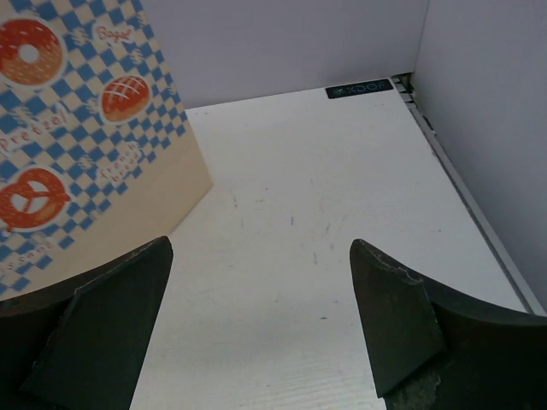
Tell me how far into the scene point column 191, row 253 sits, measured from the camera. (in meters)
0.404 m.

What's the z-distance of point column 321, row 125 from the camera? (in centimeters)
51.4 cm.

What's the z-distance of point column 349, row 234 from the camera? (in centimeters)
39.1 cm.

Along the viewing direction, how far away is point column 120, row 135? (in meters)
0.312 m.

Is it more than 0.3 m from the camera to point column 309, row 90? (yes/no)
Yes.

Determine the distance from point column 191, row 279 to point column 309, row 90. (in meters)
0.377 m.

